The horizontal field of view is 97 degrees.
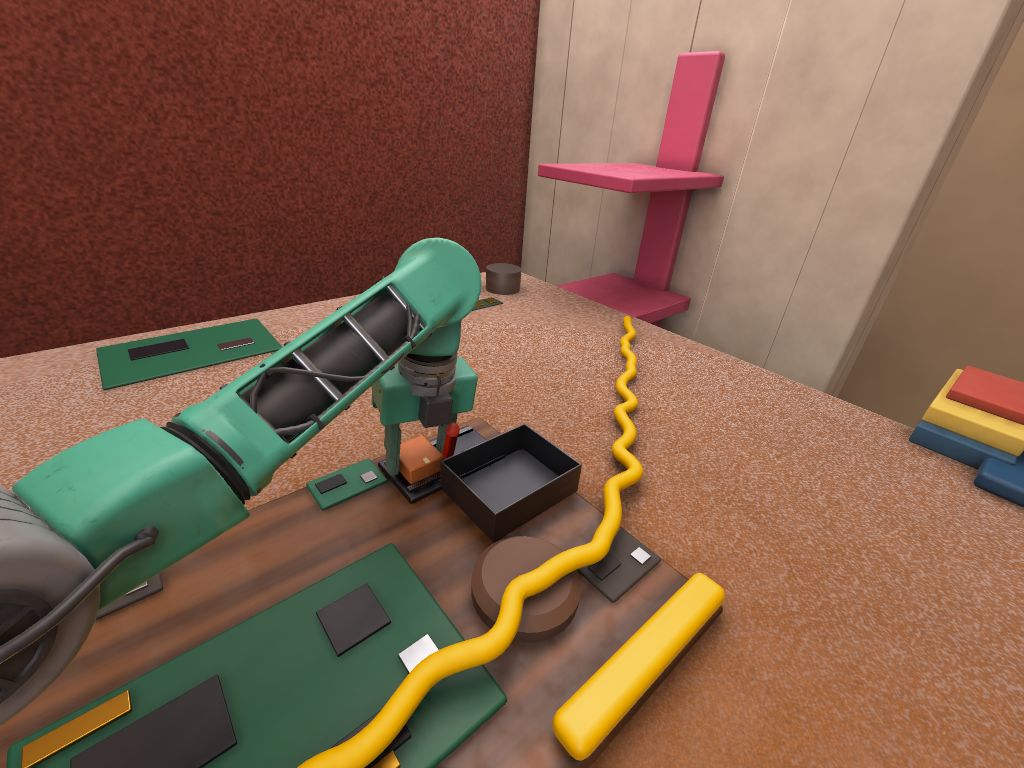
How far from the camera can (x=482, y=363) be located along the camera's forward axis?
0.910m

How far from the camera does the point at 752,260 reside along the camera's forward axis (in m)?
1.217

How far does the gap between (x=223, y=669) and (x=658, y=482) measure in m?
0.522

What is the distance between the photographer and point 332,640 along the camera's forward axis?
39.6 centimetres

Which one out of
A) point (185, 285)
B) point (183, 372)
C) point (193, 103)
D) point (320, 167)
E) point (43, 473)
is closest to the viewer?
point (43, 473)

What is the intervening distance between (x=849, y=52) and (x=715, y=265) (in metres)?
0.511

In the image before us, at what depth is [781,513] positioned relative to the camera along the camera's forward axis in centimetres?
59.8

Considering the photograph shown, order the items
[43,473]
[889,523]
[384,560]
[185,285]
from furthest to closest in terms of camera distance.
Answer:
[185,285]
[889,523]
[384,560]
[43,473]

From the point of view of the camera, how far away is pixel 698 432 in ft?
2.452

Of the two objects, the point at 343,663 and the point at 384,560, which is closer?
the point at 343,663

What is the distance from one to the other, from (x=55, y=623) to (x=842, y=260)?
1360 millimetres

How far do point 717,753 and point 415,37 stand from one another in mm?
1646

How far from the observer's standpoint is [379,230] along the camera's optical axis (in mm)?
1468

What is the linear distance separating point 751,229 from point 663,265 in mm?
258

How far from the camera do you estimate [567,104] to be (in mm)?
1520

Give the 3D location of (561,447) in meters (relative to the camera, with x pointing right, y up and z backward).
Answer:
(0.075, -0.096, -0.690)

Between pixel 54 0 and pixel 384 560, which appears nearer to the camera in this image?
pixel 384 560

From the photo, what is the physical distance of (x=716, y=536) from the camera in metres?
0.557

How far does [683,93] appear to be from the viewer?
120.1 centimetres

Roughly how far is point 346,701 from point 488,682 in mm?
113

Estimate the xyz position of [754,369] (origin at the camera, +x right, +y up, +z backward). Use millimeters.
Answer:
(512, 31, -962)

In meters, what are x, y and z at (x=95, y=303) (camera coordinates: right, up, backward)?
(-0.997, 0.193, -1.090)

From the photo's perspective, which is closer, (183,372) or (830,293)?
(183,372)
